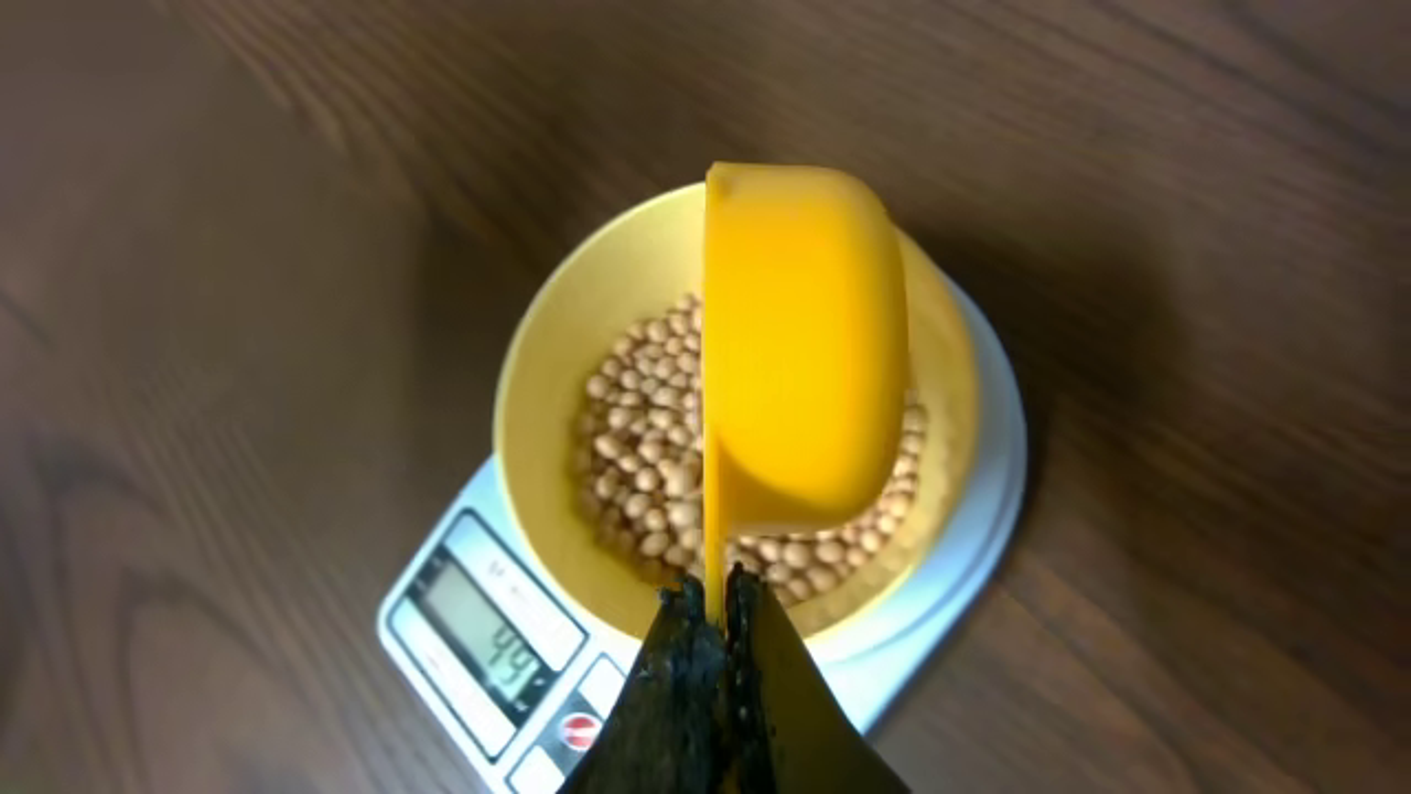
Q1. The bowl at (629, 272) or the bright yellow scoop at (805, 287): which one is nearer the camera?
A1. The bright yellow scoop

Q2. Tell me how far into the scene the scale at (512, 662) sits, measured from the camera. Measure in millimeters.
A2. 239 mm

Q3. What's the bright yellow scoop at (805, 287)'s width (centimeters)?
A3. 2.9 cm

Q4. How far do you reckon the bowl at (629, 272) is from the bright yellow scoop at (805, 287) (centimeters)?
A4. 11.3 cm

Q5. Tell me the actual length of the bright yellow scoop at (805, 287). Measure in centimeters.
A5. 5.6 cm

